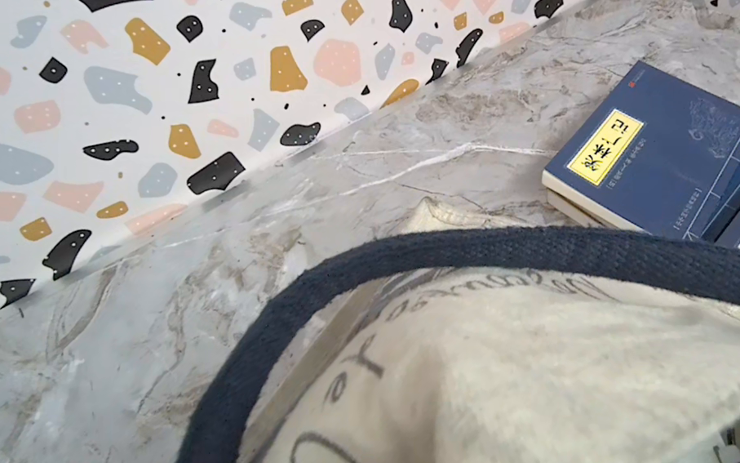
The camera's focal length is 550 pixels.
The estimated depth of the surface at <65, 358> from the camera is 502 mm.
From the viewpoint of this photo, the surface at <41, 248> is 571 mm away.
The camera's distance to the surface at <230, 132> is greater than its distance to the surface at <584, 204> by 169 mm.
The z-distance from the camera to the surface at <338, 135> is 632 mm.
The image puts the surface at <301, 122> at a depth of 643 mm.
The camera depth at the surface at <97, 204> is 575 mm.
